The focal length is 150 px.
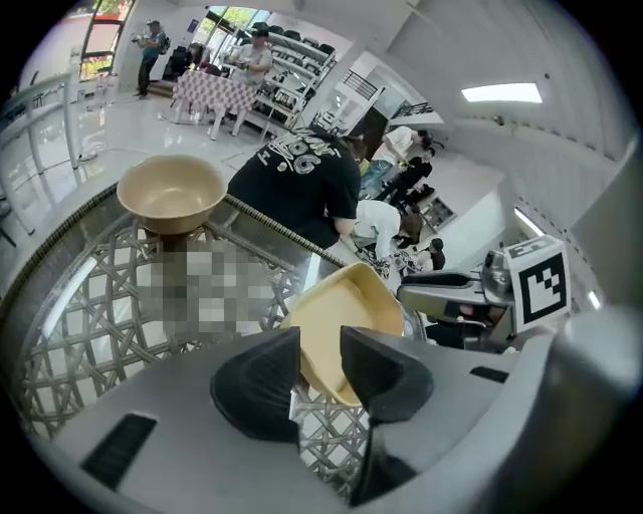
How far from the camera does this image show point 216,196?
15.0cm

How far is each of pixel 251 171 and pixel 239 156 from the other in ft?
4.862

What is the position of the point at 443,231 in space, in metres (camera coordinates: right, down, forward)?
(2.738, -0.520, 2.757)

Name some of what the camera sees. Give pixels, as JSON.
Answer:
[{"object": "bowl", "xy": [172, 194]}]

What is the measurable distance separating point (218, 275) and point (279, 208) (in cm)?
44.0

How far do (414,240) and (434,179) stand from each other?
258.4 cm

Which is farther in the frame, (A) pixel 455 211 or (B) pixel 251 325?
(A) pixel 455 211

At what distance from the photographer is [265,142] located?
2.153 metres

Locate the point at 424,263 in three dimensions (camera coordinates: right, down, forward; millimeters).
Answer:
(1574, 128, 1990)

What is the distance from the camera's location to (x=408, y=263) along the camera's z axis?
1.985 m

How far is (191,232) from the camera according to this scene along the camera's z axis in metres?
0.154

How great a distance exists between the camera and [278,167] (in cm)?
46.6

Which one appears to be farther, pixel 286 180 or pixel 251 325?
pixel 286 180

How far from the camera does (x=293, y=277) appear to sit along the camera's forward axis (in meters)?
0.207

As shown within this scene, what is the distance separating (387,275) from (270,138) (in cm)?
304.7

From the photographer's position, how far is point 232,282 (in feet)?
0.512

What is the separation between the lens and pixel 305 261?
232 millimetres

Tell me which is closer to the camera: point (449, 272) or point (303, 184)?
point (449, 272)
